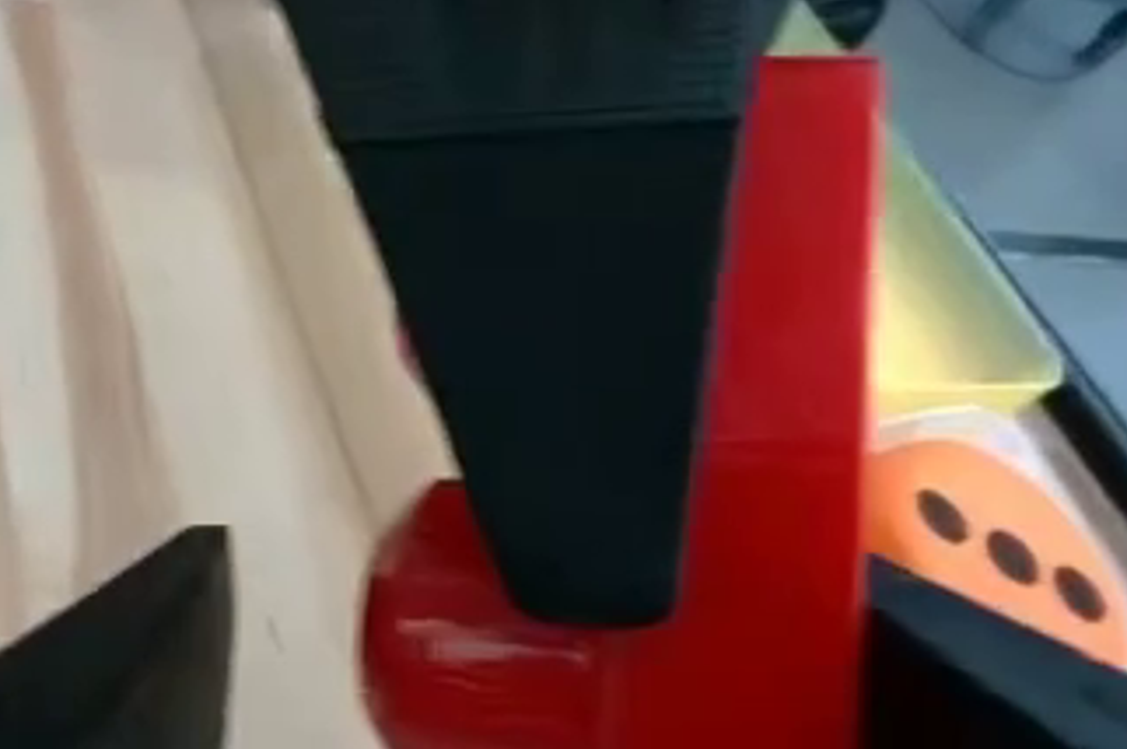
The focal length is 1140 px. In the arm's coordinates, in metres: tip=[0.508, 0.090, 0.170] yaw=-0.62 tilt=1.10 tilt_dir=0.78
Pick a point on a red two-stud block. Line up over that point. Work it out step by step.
Red two-stud block: at (677, 719)
Going straight down, the gripper lands at: (517, 584)
Offset right in the image ≈ 0.002 m
Offset up in the image ≈ -0.022 m
Image right, in the arm's axes = (cos(yaw), sin(yaw)) = (cos(-0.62), sin(-0.62)) = (0.814, -0.581)
Image up, in the arm's axes = (-sin(yaw), cos(yaw)) = (0.581, 0.814)
Move = offset right * image right + offset up * image up = 0.002 * (0.814, -0.581) + (-0.022) * (0.581, 0.814) = (-0.011, -0.019) m
New position = tip + move = (0.508, 0.090) + (-0.011, -0.019) = (0.497, 0.071) m
Length of the move = sqrt((-0.011)^2 + (-0.019)^2) = 0.022 m
Lined up already (within 0.02 m)? 0.022 >= 0.02, so no
